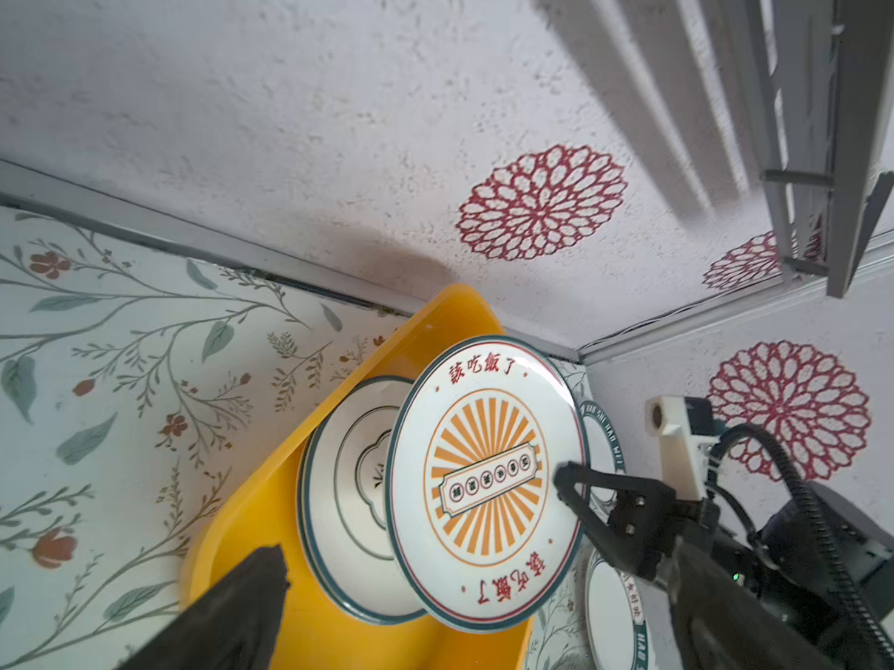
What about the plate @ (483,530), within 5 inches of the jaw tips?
no
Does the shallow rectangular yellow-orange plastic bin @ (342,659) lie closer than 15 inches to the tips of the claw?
yes
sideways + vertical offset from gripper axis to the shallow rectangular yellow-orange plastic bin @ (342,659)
3.6 inches left / 9.1 inches down
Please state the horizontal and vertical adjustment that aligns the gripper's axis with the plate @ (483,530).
0.3 inches right / 5.9 inches down
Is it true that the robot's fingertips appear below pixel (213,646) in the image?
no
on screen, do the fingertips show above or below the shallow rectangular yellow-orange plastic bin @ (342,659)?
above
